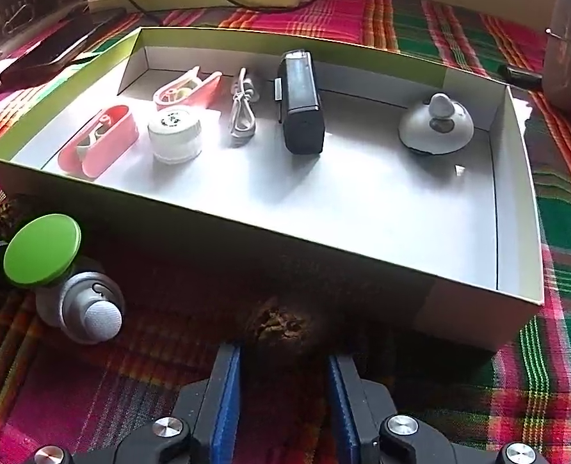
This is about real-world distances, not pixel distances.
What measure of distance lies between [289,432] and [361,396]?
0.038 metres

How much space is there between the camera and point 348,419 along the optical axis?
80 millimetres

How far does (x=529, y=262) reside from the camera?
118mm

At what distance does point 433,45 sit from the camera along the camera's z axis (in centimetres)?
30.8

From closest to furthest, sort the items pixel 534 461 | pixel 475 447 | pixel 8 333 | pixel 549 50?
pixel 534 461, pixel 475 447, pixel 8 333, pixel 549 50

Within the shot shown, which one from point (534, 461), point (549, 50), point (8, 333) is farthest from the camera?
point (549, 50)

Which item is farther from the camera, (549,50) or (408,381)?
(549,50)

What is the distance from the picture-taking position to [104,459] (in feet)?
0.220

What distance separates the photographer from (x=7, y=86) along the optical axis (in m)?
0.277

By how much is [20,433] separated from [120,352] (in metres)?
0.052

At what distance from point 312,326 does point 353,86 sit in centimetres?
16.1

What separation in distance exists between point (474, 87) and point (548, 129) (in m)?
0.085

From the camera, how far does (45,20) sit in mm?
429

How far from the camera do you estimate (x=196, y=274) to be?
0.149 m

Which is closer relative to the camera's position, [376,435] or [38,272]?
[376,435]

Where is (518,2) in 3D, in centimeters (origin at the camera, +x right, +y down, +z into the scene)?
(29.8, -29.8, 37.8)

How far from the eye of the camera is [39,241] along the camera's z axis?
12.2 cm

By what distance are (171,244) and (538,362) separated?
147 mm

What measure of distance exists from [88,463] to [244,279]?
0.087 meters

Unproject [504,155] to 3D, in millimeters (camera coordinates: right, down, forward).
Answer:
(111, -40, 175)

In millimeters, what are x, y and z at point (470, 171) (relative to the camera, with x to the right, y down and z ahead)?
(96, -33, 188)

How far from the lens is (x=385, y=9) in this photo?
372mm

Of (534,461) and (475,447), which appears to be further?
(475,447)
